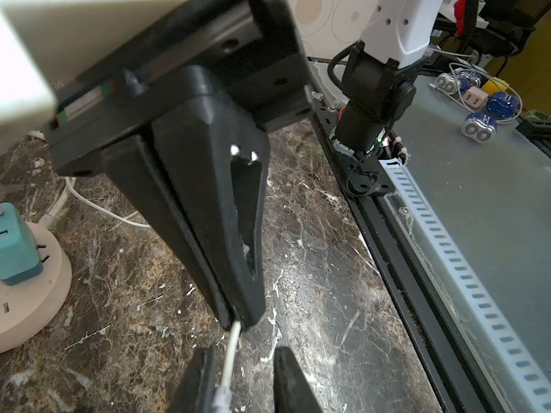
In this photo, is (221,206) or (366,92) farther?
(366,92)

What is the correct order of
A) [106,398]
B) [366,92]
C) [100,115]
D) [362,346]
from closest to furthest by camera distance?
[100,115], [106,398], [362,346], [366,92]

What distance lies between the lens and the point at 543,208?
50.5cm

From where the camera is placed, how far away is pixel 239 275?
0.334 feet

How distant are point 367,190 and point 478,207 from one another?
0.19m

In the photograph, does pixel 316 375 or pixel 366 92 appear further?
pixel 366 92

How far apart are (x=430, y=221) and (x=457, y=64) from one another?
1.748 feet

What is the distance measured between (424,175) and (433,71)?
0.45 m

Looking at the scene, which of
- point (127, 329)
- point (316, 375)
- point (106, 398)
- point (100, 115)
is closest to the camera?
point (100, 115)

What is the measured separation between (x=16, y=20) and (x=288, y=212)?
1.069 feet

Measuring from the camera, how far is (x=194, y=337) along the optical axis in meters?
0.24

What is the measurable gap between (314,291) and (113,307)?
0.642 ft

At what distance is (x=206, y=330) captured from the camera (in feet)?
0.80

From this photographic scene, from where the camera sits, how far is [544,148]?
64.9 cm

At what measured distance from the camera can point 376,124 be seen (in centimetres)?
40.7

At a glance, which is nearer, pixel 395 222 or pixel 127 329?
pixel 127 329

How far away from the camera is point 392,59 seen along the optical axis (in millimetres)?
341

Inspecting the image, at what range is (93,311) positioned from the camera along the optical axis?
22.6 centimetres

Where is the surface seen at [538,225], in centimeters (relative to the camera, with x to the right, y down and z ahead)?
(39.5, 2.6, 47.1)

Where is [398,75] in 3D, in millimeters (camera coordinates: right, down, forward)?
(142, -145, 343)

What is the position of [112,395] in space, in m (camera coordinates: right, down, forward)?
(-0.124, 0.134, 0.197)

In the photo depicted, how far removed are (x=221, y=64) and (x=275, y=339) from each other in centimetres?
23.0

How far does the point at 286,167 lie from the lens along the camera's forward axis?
1.336 feet
